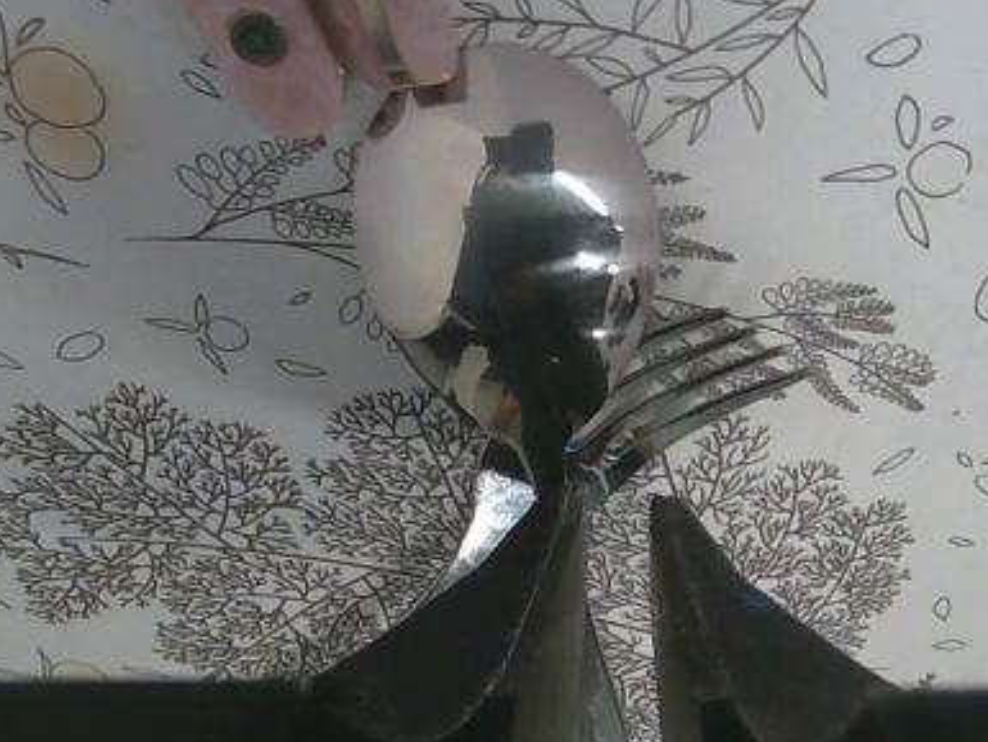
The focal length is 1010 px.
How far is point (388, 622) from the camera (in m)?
0.179
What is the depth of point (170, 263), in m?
0.130
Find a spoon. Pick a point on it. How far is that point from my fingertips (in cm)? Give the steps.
Where the fingertips would meet: pixel (614, 516), depth ≈ 14.9 cm
Spoon: pixel (504, 206), depth ≈ 11.8 cm
Ahead = object depth - fingertip depth = 11.8 - 14.9 = -3.1 cm
Right of the fingertips ≈ -1.3 cm
Down from the fingertips ≈ -4.0 cm
Straight-line distance = √(ahead² + right² + down²) = √((-3.1)² + (-1.3)² + (-4.0)²) = 5.2 cm
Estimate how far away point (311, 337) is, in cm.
13.9
